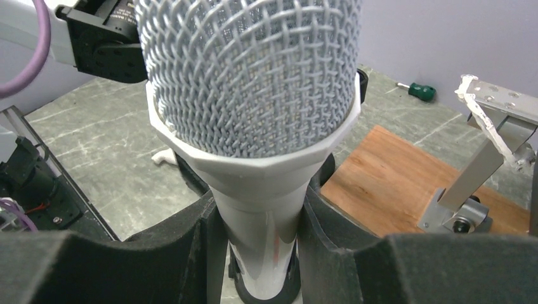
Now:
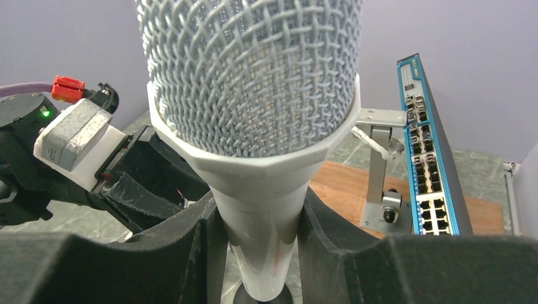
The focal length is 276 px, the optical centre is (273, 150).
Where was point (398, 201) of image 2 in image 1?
[482, 215]
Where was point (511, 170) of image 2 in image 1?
out of view
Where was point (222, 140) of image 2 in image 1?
moved
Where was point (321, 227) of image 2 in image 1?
on the gripper
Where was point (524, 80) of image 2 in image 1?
out of view
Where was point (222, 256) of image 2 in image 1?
on the gripper
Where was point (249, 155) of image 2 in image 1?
moved
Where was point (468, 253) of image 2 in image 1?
on the gripper
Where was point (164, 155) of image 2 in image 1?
hidden
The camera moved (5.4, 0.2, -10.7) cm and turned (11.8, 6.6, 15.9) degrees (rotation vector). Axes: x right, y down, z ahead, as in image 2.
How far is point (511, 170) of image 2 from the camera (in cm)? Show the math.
Match in image 1: out of view, so can't triangulate
Estimated depth ≈ 68.5 cm
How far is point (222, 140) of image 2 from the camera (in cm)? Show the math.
Match in image 1: it moved, so can't triangulate
Estimated depth ≈ 6.5 cm
